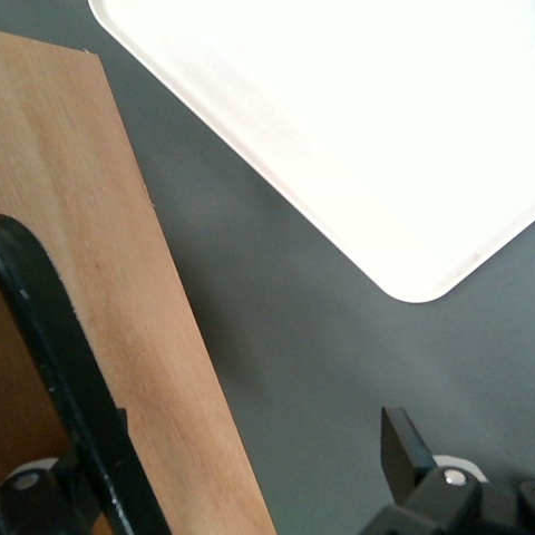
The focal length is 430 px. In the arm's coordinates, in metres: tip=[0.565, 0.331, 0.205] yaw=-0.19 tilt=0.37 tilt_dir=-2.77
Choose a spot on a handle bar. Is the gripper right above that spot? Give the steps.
Handle bar: pixel (50, 347)
Spot straight below the gripper: (349, 251)
Offset right in the image ~ -0.025 m
Offset up in the image ~ 0.052 m, ignoring height (the point only appears below the landing spot because of the viewpoint)
Image right, in the arm's axes = (cos(yaw), sin(yaw)) = (cos(-0.19), sin(-0.19)) = (0.982, -0.189)
Image up, in the arm's axes = (-sin(yaw), cos(yaw)) = (0.189, 0.982)
Move = offset right * image right + offset up * image up = -0.025 * (0.982, -0.189) + 0.052 * (0.189, 0.982) = (-0.015, 0.056) m
Target = tip + move = (0.565, 0.331) + (-0.015, 0.056) = (0.550, 0.387) m
Length of the move = sqrt((-0.015)**2 + 0.056**2) = 0.058 m
Lined up (within 0.02 m)? 0.058 >= 0.02, so no
